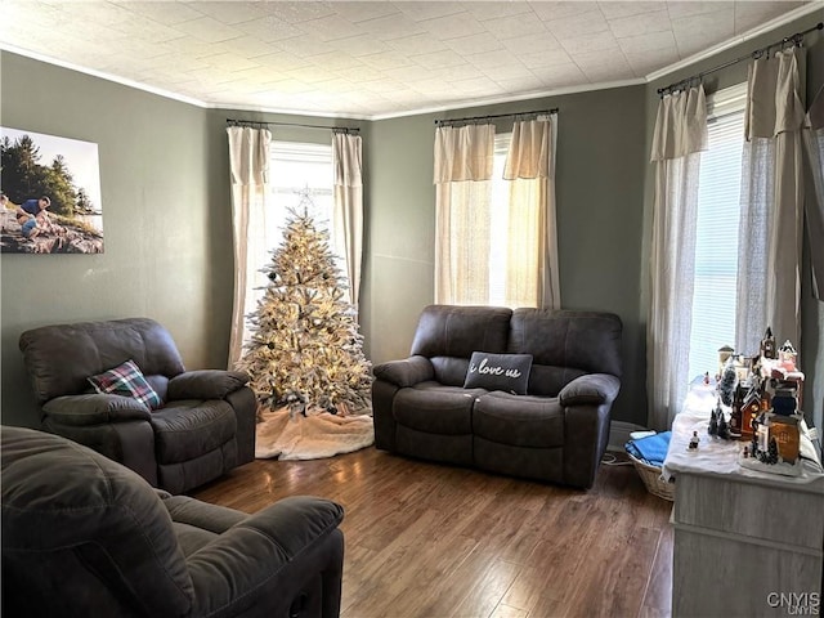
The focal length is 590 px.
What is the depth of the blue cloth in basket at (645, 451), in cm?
360.4
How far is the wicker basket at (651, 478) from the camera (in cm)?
344.9
